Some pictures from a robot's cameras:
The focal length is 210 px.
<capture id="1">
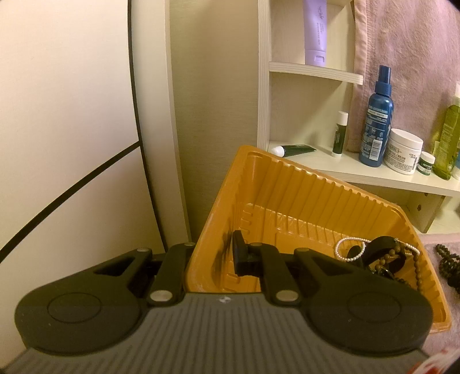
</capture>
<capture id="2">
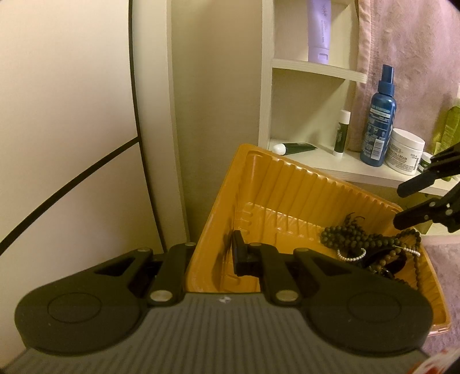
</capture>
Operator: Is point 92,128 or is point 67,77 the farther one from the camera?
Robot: point 92,128
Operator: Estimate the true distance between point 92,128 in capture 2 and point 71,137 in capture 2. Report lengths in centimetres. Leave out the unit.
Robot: 3.8
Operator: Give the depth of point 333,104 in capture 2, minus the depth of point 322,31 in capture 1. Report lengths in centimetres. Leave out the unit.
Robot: 6.9
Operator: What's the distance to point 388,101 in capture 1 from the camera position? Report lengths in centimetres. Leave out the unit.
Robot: 23.5
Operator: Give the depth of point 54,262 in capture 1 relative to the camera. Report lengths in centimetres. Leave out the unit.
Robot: 23.1
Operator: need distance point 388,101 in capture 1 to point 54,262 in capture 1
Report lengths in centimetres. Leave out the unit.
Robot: 56.8
